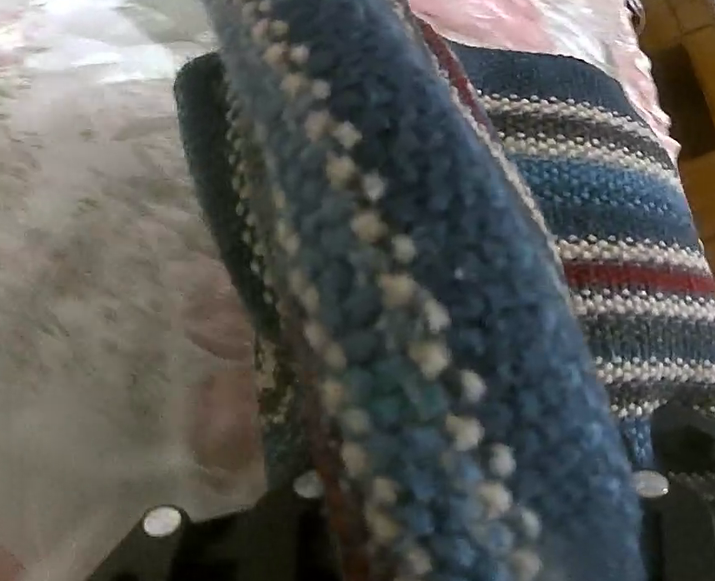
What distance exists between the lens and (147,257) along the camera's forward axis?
7.99 inches

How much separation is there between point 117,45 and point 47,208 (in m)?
0.093

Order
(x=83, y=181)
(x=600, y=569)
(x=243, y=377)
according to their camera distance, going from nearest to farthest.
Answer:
(x=600, y=569)
(x=83, y=181)
(x=243, y=377)

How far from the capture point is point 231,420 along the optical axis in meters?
0.215

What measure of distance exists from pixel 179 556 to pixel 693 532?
0.277ft

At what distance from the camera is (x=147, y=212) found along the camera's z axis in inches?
8.21

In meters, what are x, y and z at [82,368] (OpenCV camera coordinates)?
(-0.107, 0.030, 0.174)

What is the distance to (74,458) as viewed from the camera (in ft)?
0.527

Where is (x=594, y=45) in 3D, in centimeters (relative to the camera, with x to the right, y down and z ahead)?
(35.1, -38.4, 66.4)

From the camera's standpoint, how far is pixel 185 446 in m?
0.195

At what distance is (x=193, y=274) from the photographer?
216 millimetres

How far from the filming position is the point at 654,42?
171.1 cm

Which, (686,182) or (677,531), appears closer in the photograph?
(677,531)

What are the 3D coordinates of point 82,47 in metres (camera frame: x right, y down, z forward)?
(-0.140, -0.110, 0.200)

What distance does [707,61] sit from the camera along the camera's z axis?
1545 millimetres

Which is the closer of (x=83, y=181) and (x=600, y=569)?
(x=600, y=569)

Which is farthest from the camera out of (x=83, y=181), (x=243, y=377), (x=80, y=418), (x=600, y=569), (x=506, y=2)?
(x=506, y=2)

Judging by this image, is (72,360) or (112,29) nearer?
(72,360)

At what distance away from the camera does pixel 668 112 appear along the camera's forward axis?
5.526 ft

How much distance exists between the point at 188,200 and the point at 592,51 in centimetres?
68.3

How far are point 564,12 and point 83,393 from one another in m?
0.747

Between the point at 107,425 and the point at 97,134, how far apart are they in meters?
0.120

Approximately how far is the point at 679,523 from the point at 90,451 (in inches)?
7.24
